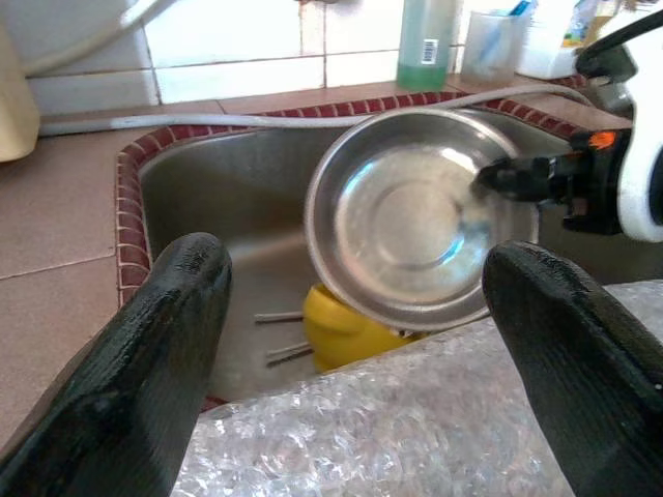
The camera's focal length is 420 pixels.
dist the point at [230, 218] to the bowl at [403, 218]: 21 cm
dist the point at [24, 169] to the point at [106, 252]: 14 cm
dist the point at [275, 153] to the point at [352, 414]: 34 cm
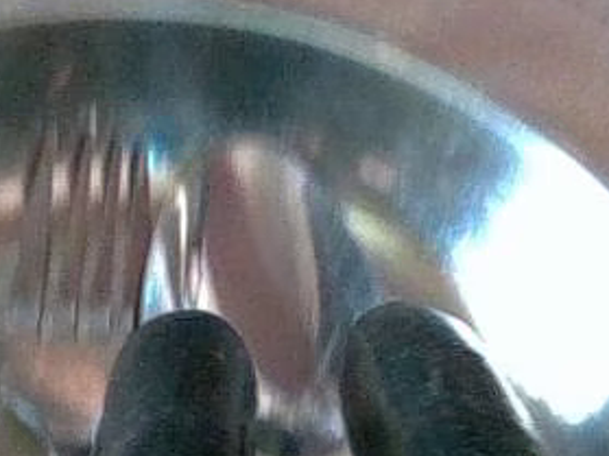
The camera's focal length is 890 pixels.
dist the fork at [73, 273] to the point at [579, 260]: 9 cm
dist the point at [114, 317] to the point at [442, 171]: 7 cm
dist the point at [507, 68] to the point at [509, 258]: 8 cm
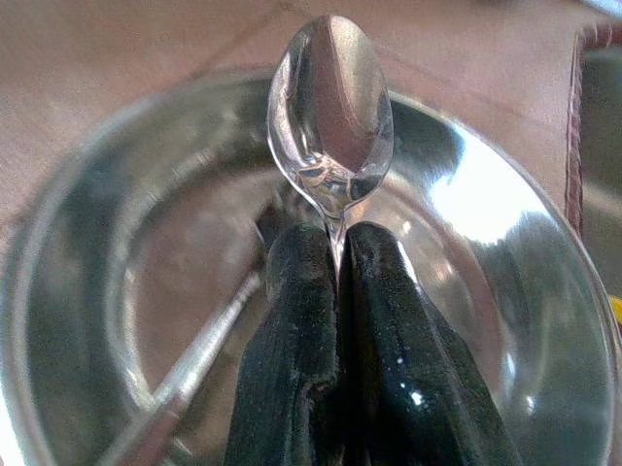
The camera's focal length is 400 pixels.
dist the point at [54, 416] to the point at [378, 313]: 9 cm
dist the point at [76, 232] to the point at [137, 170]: 3 cm
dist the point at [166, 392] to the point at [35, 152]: 10 cm
